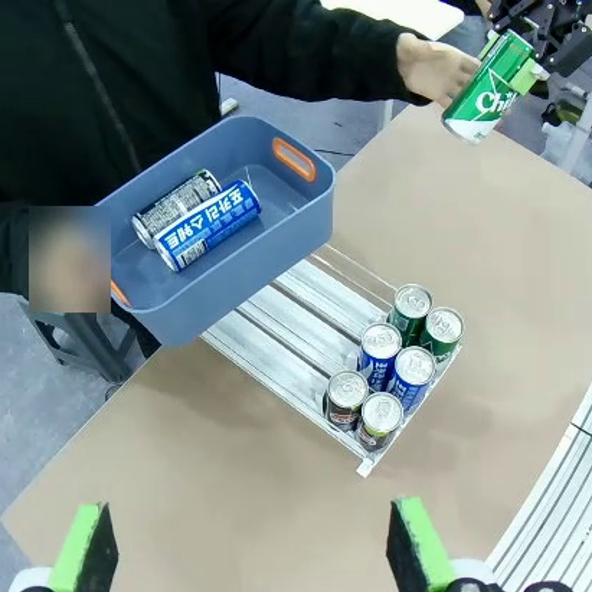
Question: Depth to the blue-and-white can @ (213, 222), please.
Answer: 61.1 centimeters

